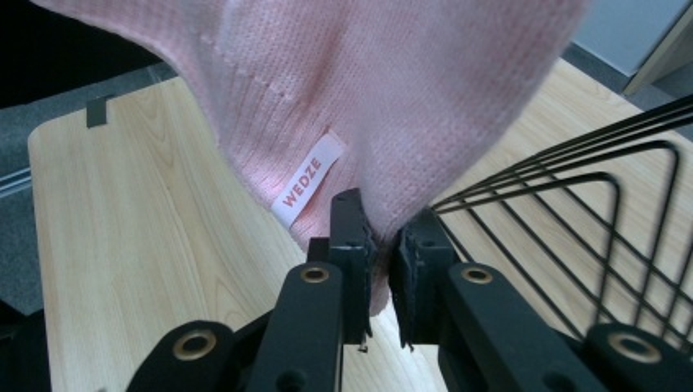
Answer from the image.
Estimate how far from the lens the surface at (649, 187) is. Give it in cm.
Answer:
33.3 centimetres from the camera.
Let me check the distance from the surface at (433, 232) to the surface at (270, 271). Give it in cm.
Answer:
It's about 23.3 centimetres.
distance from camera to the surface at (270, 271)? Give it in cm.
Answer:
I'd say 29.3 centimetres.
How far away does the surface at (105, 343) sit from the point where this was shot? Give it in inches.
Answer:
It's 10.4 inches away.
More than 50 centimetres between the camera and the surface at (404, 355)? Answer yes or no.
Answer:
No.
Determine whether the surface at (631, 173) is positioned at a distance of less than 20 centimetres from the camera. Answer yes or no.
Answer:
No.
